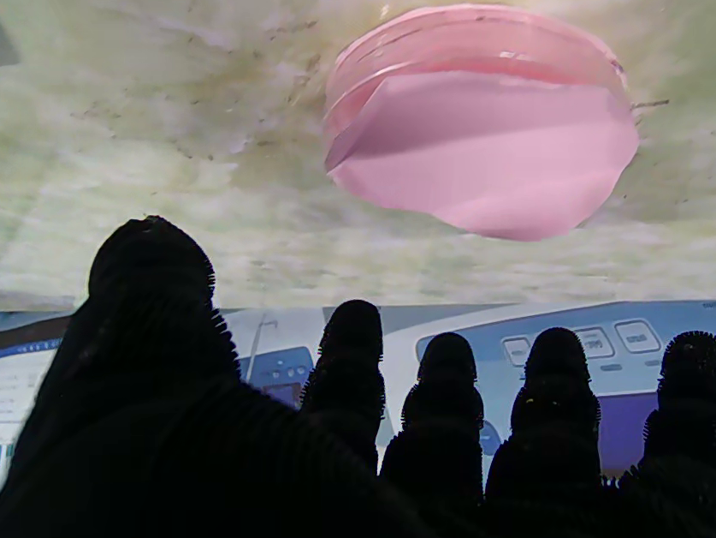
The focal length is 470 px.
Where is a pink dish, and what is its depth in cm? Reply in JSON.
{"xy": [483, 134], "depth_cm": 12.1}
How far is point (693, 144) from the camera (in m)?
0.155
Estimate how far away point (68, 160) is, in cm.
18.7
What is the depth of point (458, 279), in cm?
33.7
